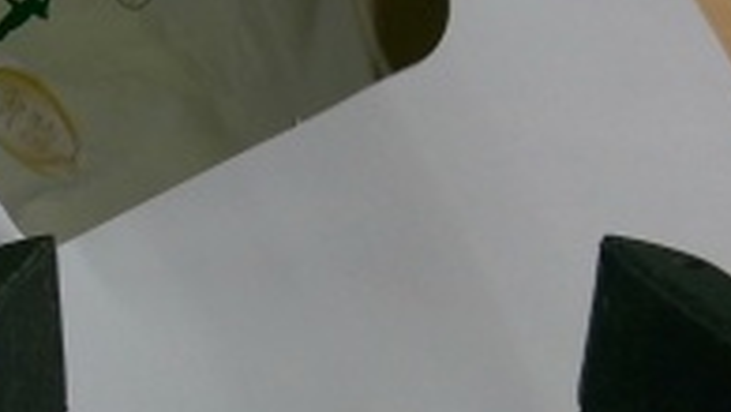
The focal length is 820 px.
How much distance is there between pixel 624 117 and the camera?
382mm

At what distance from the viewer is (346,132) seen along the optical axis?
31.0 centimetres

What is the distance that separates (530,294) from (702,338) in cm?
24.3

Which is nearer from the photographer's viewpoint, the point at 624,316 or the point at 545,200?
the point at 624,316

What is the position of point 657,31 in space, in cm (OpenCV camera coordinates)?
(13.7, -8.3, 41.3)

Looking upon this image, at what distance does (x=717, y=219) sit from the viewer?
0.386 m

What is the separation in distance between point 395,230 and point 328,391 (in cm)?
6.7

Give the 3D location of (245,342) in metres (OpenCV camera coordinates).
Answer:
(-0.040, 0.045, 0.262)

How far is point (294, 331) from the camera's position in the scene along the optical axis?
272 millimetres

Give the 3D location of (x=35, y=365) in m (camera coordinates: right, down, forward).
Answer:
(-0.036, 0.017, 0.085)

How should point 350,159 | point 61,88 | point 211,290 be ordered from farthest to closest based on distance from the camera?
point 350,159 → point 211,290 → point 61,88

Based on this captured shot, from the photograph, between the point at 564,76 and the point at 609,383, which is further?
the point at 564,76

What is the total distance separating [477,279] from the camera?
314mm

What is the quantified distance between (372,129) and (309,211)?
0.047 metres

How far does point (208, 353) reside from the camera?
0.255 metres

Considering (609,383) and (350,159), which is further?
(350,159)

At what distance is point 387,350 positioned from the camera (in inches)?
11.27

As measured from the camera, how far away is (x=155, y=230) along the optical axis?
26.1cm

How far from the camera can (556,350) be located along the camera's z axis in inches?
12.60

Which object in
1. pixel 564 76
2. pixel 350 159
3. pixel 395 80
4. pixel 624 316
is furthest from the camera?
pixel 564 76

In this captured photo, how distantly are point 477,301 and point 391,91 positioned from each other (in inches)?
3.48

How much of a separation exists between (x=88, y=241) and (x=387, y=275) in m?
0.108
